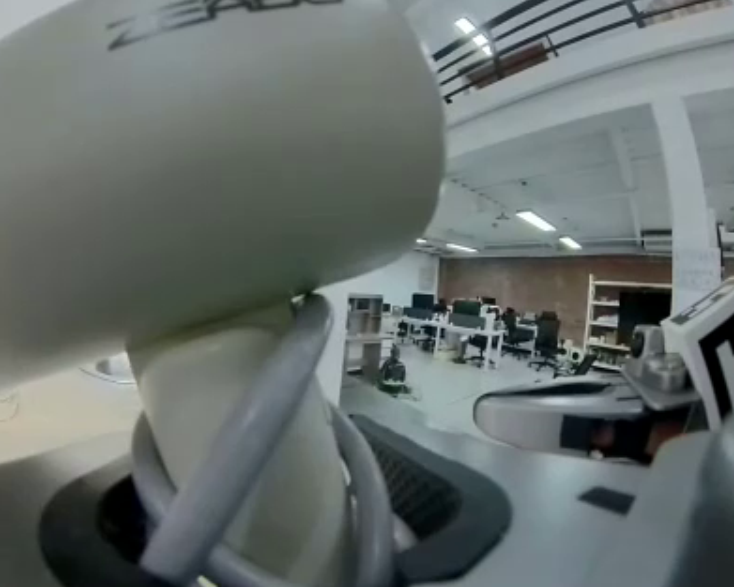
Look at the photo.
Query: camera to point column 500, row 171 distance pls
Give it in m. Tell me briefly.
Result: Approximately 3.05 metres.
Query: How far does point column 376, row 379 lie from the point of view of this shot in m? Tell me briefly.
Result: 4.01 metres.
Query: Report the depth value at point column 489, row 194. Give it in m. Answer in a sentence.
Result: The depth is 3.85 metres.
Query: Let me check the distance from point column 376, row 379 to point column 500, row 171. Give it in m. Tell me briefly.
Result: approx 3.03 metres
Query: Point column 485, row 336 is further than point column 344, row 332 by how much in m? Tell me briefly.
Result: By about 4.58 metres.
